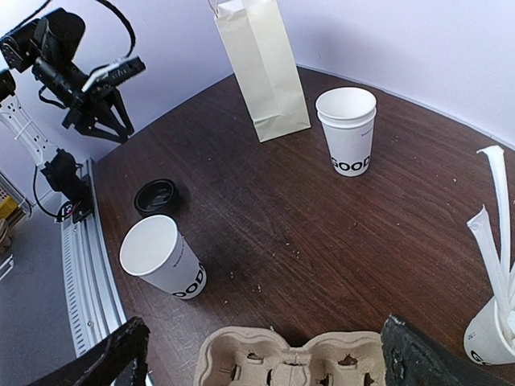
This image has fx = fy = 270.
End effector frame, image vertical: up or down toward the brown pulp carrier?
down
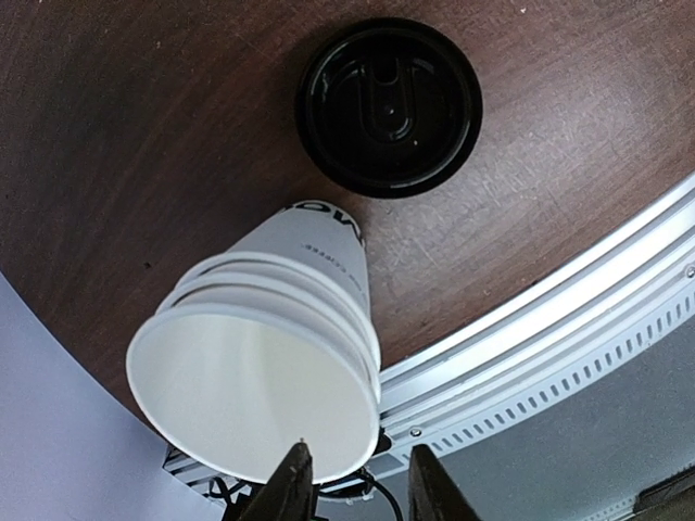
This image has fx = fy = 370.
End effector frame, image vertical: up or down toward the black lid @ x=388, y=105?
up
